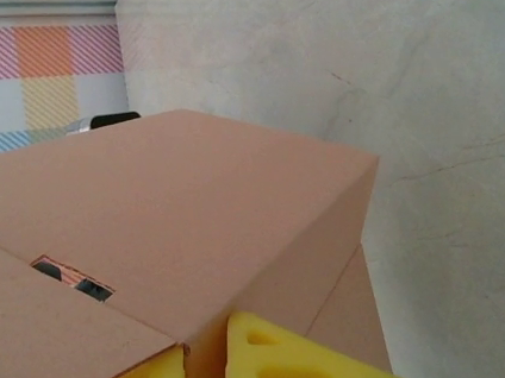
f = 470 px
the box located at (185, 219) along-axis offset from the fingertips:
1.2 inches
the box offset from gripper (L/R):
0.2 inches to the left
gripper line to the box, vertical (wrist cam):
0.4 inches up
